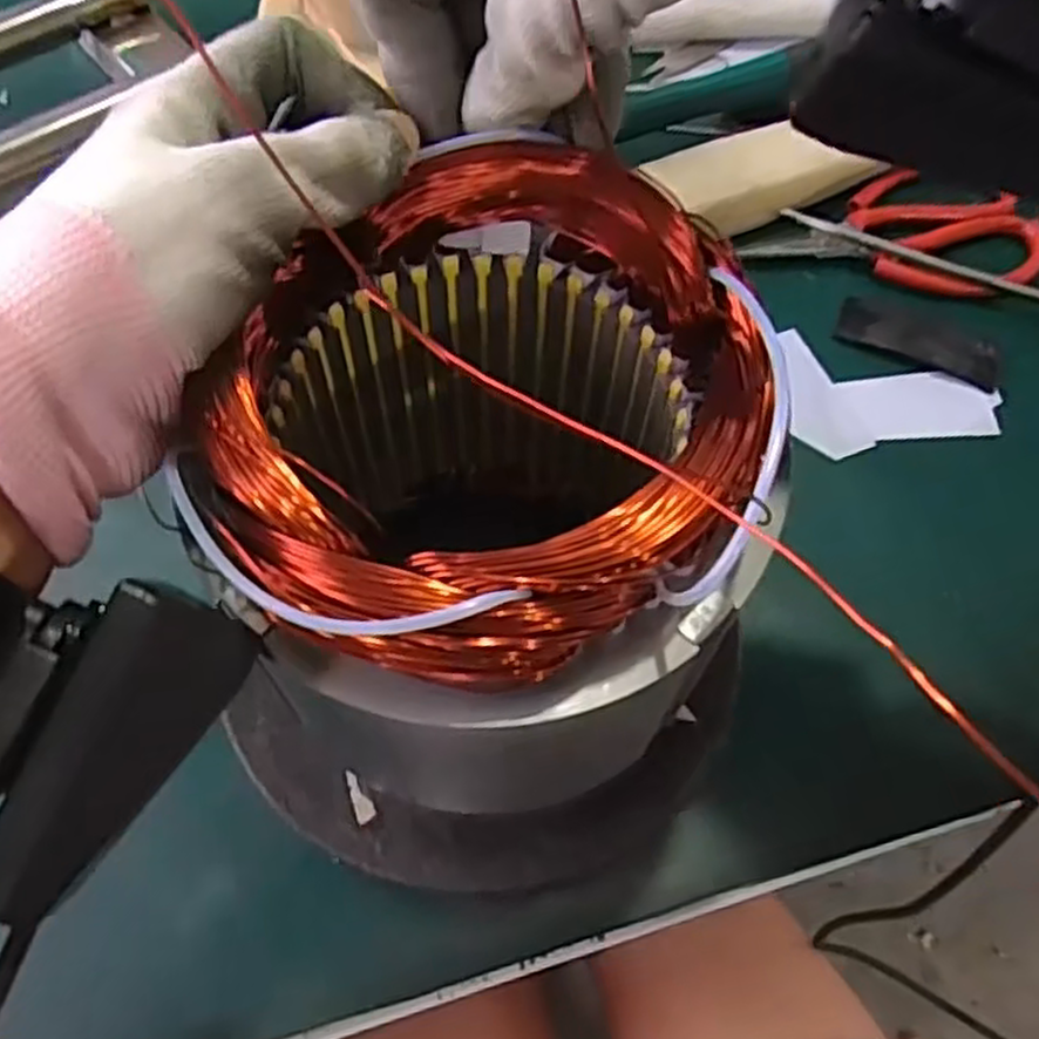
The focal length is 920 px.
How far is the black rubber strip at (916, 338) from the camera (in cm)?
42.0
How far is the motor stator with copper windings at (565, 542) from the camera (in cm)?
26.9
